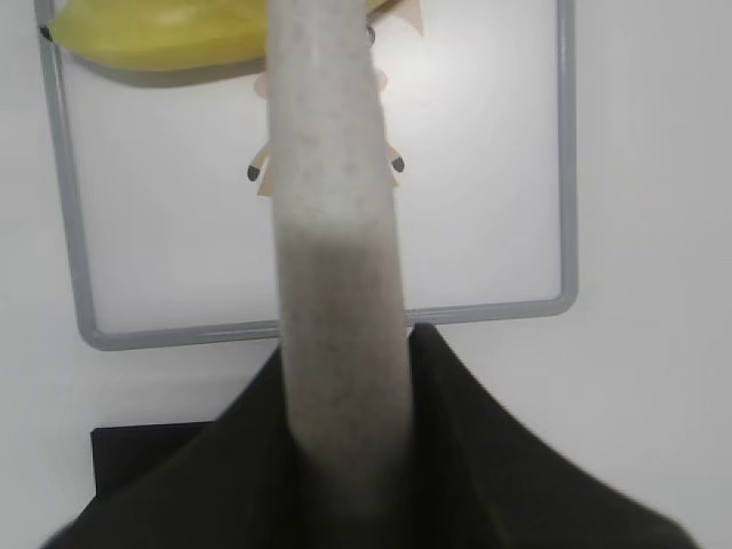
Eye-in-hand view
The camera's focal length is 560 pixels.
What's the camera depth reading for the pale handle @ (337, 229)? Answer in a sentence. The camera sees the pale handle @ (337, 229) at a depth of 0.074 m.
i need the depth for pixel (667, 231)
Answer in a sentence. The depth of pixel (667, 231) is 0.263 m.
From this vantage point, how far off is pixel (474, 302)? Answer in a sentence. The depth of pixel (474, 302) is 0.260 m.
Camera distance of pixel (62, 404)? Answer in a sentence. From the look of it, pixel (62, 404) is 0.268 m from the camera.
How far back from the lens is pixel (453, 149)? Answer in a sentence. The depth at pixel (453, 149) is 0.251 m.
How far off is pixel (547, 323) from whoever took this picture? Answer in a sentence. The depth at pixel (547, 323) is 0.268 m.
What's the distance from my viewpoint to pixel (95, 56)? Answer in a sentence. Looking through the camera, pixel (95, 56) is about 0.220 m away.
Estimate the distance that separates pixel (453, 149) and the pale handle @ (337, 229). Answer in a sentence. A straight line from pixel (453, 149) to the pale handle @ (337, 229) would be 0.187 m long.
